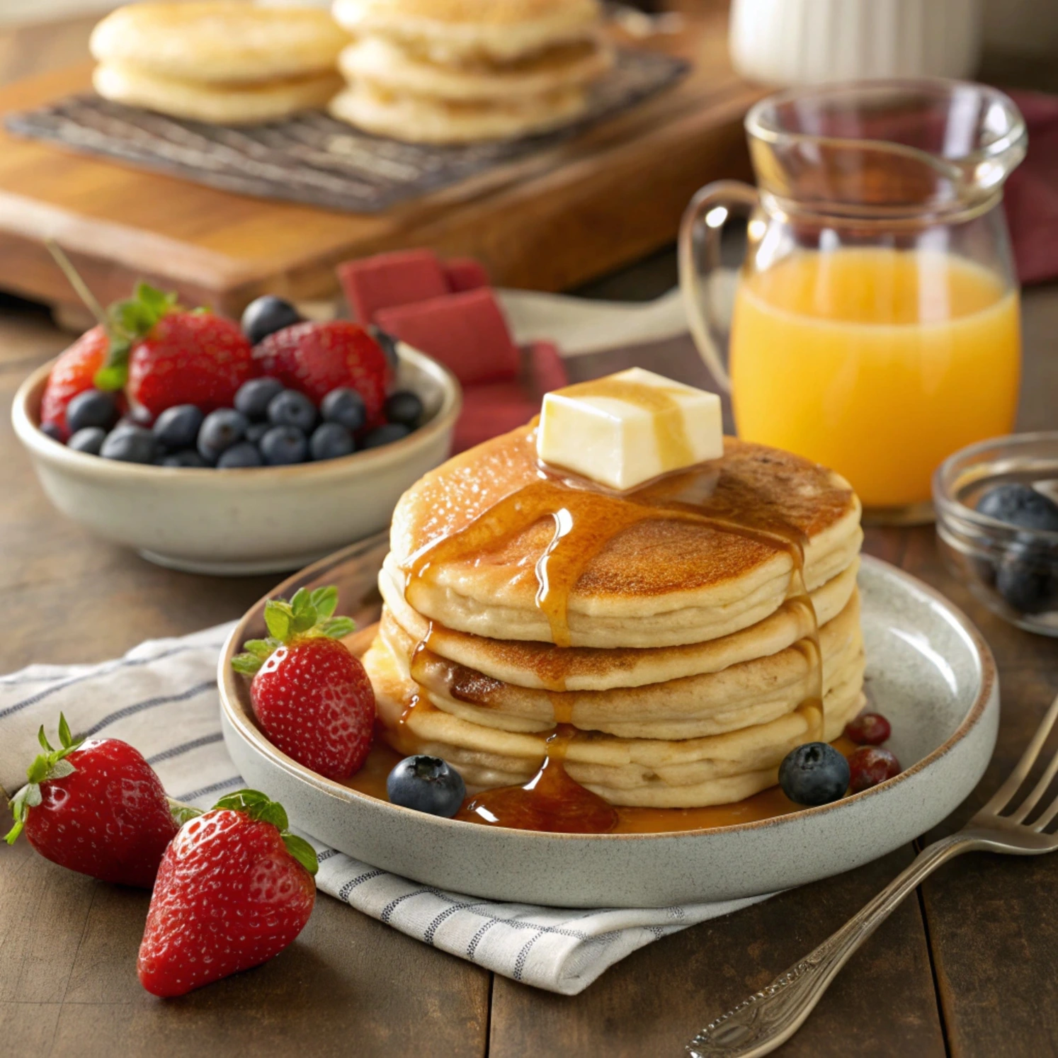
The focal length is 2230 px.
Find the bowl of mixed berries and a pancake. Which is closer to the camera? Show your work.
Bowl of mixed berries: pixel (234, 433), depth: about 74.9 cm
Pancake: pixel (605, 751), depth: about 60.6 cm
Compare the depths: 60.6 < 74.9
Answer: pancake
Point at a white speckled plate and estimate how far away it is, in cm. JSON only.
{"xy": [668, 865], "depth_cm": 57.5}
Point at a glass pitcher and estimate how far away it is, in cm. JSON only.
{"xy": [867, 280], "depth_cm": 77.8}
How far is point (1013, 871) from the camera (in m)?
0.61
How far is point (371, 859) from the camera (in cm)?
59.8
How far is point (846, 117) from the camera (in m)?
0.88
